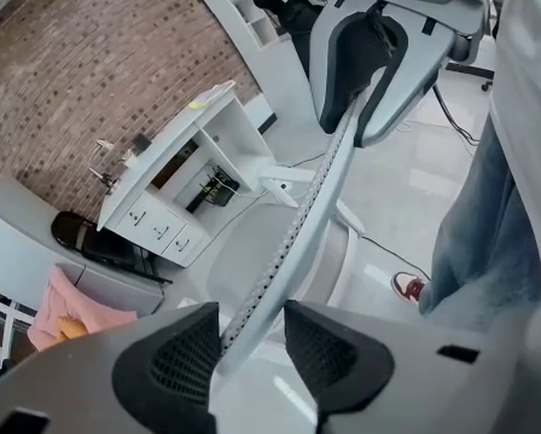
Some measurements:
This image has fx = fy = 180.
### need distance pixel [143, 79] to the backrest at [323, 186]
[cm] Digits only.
165.0

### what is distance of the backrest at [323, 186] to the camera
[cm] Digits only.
12.0

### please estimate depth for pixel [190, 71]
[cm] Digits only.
116.9

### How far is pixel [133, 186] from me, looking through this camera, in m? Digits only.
0.817

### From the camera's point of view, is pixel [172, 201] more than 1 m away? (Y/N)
Y

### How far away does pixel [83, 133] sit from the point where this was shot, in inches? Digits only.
33.3

